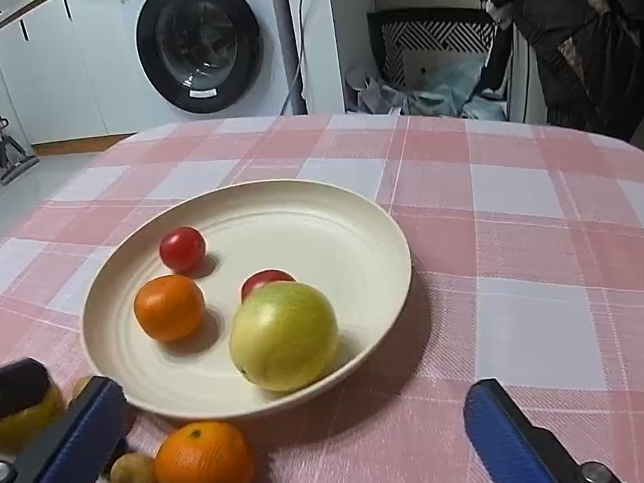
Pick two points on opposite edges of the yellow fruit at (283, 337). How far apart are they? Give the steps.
Real size ~ 4.6 cm
Opposite edges: (230, 337), (338, 337)
Size in the image = 338 - 230 = 108 px
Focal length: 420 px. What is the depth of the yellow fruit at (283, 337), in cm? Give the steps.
Depth = focal length * real size / size in the image = 420 * 4.6 / 108 = 17.9 cm
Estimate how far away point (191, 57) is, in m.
1.318
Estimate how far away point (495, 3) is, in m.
0.733
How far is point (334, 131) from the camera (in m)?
0.429
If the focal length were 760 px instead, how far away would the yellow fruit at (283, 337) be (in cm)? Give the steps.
Depth = focal length * real size / size in the image = 760 * 4.6 / 108 = 32.4 cm
